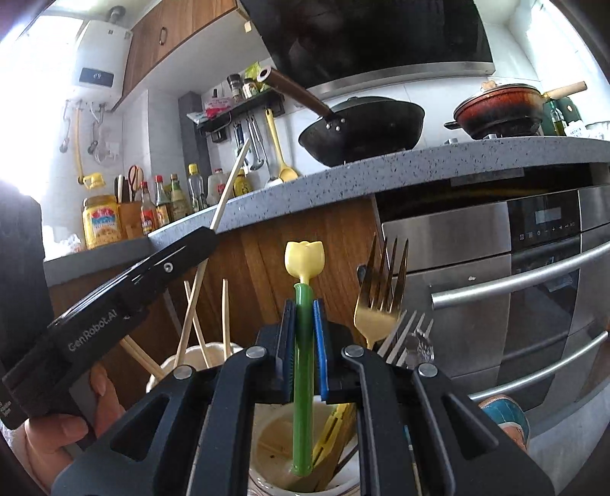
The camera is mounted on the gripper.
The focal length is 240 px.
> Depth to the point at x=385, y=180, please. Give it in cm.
26.3
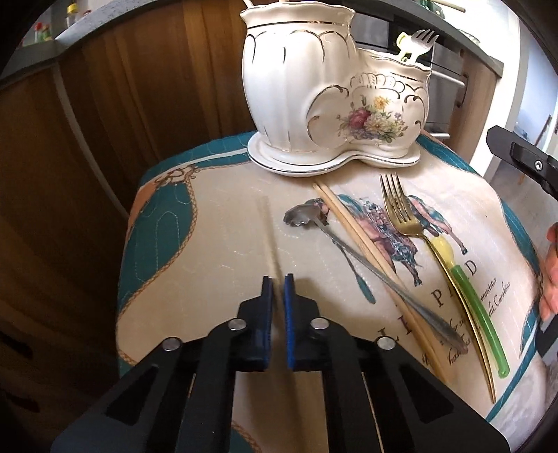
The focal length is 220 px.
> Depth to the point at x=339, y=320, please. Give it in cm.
11.3
